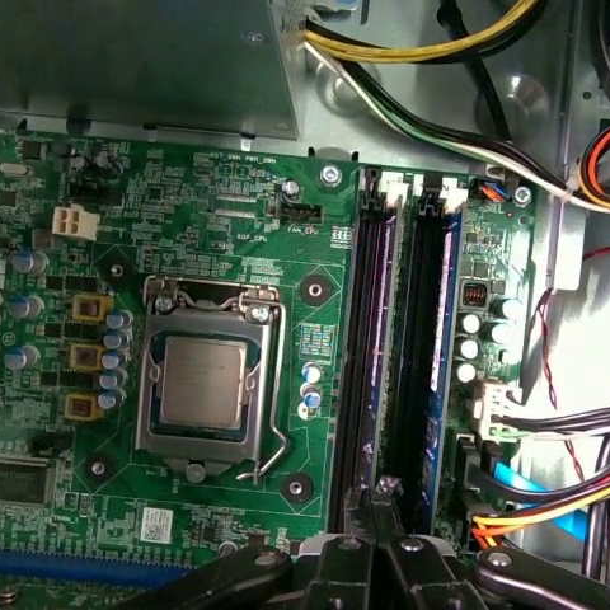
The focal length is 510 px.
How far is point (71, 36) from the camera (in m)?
0.132
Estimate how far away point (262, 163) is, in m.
0.190
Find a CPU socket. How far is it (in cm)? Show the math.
Location: (211, 362)
Edge pixels: (205, 471), (215, 282)
Span in the image = √((215 − 205)² + (471 − 282)²) = 189 px
Actual span ≈ 7.1 cm
Depth = focal length × actual span / span in the image = 510 × 7.1 / 189 = 19.2 cm
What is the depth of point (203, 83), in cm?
15.4
